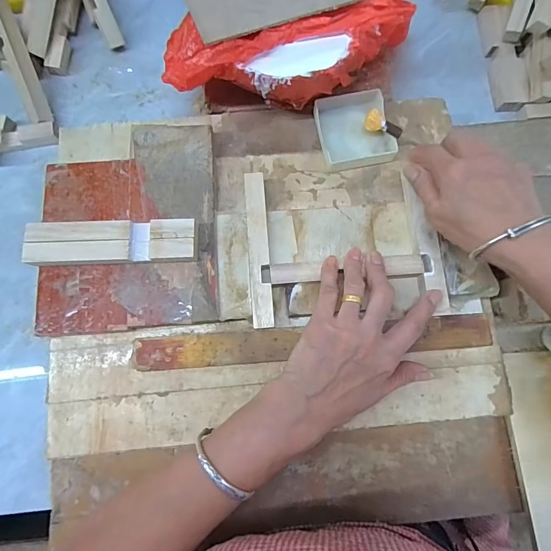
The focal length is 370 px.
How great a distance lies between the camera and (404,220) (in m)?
0.368

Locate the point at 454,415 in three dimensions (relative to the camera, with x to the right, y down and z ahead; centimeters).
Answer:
(16.1, 12.6, 33.4)

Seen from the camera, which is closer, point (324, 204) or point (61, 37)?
point (324, 204)

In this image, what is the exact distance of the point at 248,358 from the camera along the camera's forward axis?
32.9 centimetres

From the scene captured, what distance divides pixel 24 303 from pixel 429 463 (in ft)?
1.429

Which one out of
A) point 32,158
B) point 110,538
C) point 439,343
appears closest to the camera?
point 110,538

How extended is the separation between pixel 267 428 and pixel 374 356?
0.317ft

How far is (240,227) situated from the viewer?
355mm

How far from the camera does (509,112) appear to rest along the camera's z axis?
0.444 meters

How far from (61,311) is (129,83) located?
297 millimetres

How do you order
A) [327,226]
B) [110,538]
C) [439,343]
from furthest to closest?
[327,226]
[439,343]
[110,538]

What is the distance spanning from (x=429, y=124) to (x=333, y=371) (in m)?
0.288

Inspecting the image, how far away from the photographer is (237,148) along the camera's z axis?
1.285 feet

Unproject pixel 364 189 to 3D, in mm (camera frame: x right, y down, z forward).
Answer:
(91, -88, 382)

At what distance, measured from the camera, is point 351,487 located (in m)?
0.341

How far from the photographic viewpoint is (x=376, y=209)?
14.67 inches

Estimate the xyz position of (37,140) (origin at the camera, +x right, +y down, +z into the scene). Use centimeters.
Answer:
(-27.3, -15.5, 42.8)

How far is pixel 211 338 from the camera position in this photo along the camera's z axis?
0.331 metres

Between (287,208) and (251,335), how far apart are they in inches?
5.25

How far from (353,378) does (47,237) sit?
0.943ft

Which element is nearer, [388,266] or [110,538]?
[110,538]

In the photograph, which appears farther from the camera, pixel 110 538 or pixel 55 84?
pixel 55 84

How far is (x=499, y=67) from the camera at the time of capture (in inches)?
17.88
